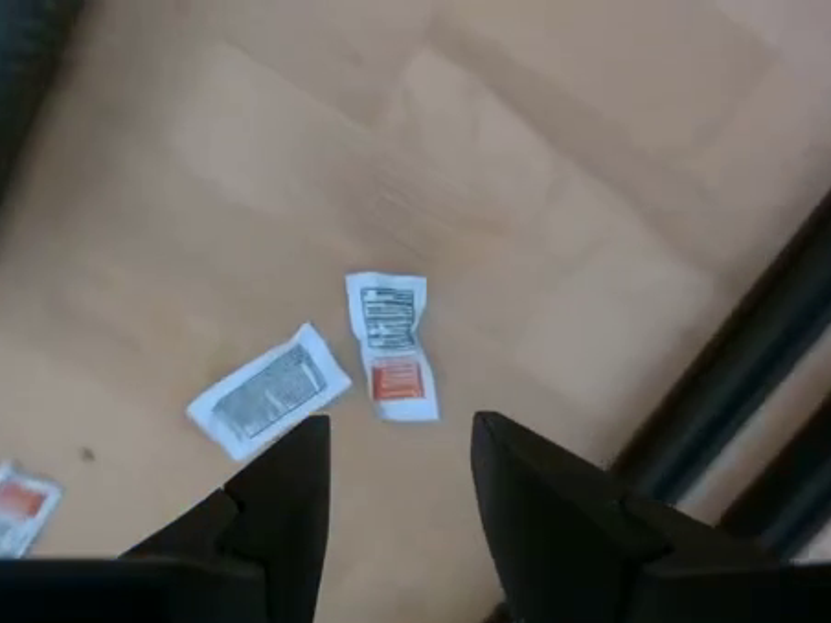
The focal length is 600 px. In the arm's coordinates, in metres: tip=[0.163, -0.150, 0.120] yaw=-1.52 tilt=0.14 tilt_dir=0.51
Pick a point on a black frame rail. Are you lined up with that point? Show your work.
Black frame rail: at (780, 350)
Spot straight below the gripper: (388, 306)
Offset right in the picture ~ 0.142 m
Offset up in the picture ~ -0.011 m
Picture right, in the arm's axes = (cos(yaw), sin(yaw)) = (cos(-1.52), sin(-1.52)) = (0.051, -0.999)
Picture up, in the arm's axes = (-sin(yaw), cos(yaw)) = (0.999, 0.051)
Move = offset right * picture right + offset up * picture up = 0.142 * (0.051, -0.999) + (-0.011) * (0.999, 0.051) = (-0.004, -0.142) m
New position = tip + move = (0.163, -0.150) + (-0.004, -0.142) = (0.159, -0.292) m
Distance to move = sqrt((-0.004)**2 + (-0.142)**2) = 0.142 m
Lined up (within 0.02 m)? 0.142 >= 0.02, so no
